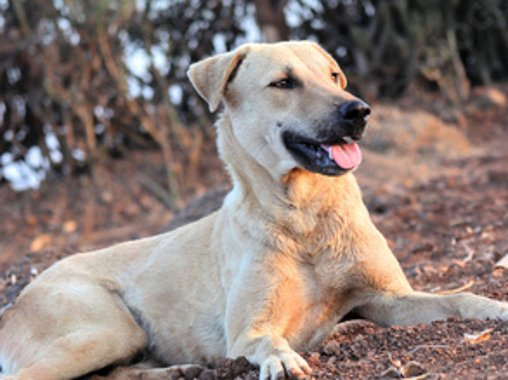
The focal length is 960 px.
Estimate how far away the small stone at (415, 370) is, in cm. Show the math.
Edge pixels: (401, 371), (427, 371)
True size: about 9.3 cm
Size in the image = 427 - 401 = 26 px
Depth = focal length * true size / size in the image = 960 * 9.3 / 26 = 343.4 cm
